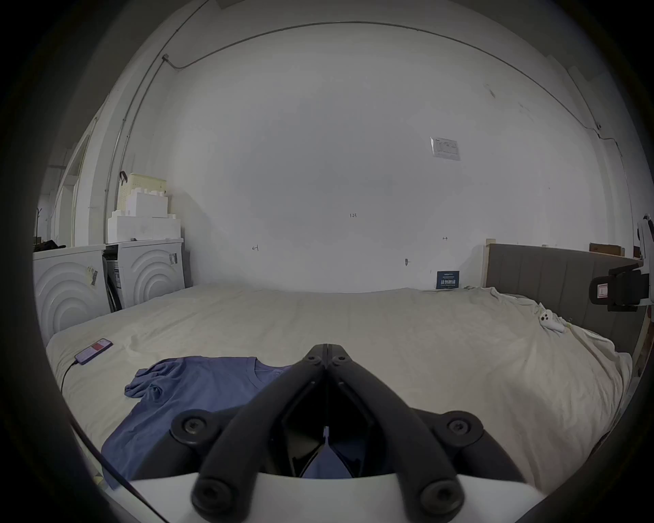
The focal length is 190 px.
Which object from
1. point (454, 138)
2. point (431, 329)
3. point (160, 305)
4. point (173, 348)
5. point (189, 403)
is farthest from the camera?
point (454, 138)

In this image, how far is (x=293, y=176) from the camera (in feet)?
3.770

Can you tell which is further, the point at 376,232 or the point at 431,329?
the point at 376,232

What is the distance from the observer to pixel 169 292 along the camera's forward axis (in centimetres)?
103.0

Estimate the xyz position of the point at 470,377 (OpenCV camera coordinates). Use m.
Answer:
(0.335, 0.271, 0.316)

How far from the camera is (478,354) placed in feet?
1.271

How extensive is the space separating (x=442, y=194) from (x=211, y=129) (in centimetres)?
183.7

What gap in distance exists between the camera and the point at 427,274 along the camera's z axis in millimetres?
1141

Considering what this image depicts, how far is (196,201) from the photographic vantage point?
124.2 cm

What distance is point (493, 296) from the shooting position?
78.0 centimetres

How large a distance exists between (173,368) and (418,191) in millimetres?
1407

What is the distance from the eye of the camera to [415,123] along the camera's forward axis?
3.358ft

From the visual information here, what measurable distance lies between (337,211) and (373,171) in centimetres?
34.4

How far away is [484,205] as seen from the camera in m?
1.039

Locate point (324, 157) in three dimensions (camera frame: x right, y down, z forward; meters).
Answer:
(-0.020, -0.669, 1.115)

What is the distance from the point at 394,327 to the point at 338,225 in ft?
2.362

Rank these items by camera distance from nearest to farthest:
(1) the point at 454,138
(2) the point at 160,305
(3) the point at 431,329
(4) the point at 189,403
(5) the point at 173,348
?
(4) the point at 189,403 → (5) the point at 173,348 → (3) the point at 431,329 → (2) the point at 160,305 → (1) the point at 454,138

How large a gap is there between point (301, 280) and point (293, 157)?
80.9 centimetres

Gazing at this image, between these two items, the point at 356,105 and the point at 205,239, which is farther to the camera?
the point at 205,239

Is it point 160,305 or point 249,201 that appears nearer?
point 160,305

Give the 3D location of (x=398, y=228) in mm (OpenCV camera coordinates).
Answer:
(434, -206, 1130)

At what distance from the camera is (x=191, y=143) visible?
3.896 ft

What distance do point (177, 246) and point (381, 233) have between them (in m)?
1.418
